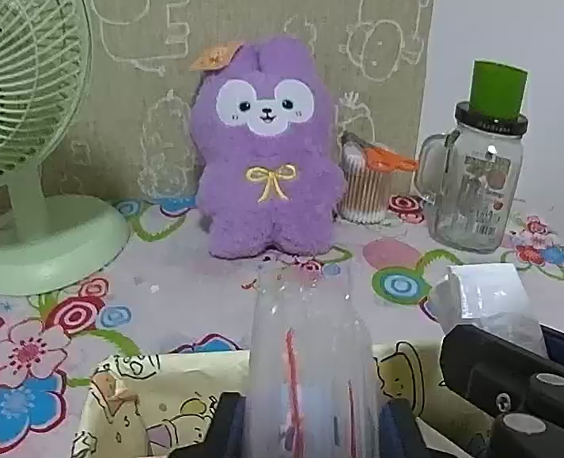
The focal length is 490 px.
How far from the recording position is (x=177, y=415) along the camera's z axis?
20.5 cm

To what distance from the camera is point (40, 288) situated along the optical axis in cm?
39.5

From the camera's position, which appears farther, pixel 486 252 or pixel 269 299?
pixel 486 252

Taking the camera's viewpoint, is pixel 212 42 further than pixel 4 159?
Yes

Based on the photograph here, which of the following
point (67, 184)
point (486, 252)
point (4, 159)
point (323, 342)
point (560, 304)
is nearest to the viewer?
point (323, 342)

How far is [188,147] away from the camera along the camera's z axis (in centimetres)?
54.3

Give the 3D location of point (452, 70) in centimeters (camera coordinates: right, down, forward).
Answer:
(19.4, -18.9, 52.4)

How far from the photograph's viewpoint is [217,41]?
491 mm

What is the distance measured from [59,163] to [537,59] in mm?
590

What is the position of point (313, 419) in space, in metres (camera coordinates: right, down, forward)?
(0.007, 0.041, 0.099)

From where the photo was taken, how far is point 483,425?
218 millimetres

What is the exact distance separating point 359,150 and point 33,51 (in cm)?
33.2

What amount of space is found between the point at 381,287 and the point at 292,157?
0.139 meters

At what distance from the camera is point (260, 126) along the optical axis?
1.415 feet

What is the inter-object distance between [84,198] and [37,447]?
1.033 ft

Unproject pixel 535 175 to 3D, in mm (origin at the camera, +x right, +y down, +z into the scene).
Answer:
(340, -80, 594)

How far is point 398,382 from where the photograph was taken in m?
0.207

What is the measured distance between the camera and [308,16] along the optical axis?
1.592 ft

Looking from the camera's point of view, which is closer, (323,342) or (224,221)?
(323,342)

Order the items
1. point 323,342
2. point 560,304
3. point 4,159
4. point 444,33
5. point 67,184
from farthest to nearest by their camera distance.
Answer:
point 67,184 > point 444,33 > point 560,304 > point 4,159 > point 323,342

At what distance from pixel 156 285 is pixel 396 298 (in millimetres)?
206

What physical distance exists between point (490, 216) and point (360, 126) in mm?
187

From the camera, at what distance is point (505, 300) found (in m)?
0.128
